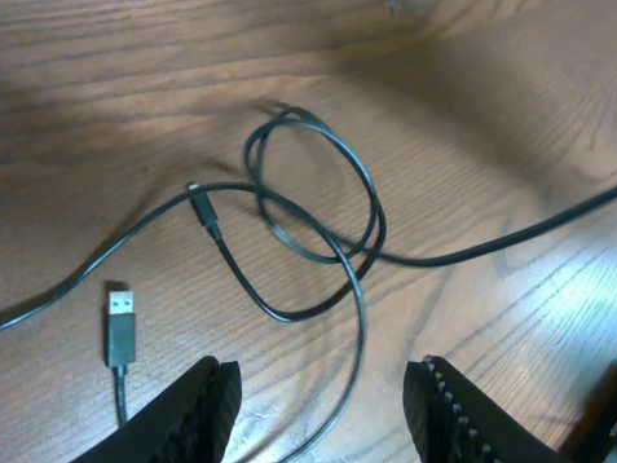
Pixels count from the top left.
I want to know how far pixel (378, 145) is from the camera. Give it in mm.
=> roughly 340 millimeters
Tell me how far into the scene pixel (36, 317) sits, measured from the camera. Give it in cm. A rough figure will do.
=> roughly 22 centimeters
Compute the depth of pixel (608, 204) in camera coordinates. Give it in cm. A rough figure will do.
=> roughly 46 centimeters
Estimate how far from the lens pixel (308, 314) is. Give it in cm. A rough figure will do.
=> roughly 28 centimeters
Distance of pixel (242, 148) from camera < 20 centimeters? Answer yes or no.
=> no
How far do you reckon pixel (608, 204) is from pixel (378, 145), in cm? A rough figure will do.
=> roughly 31 centimeters
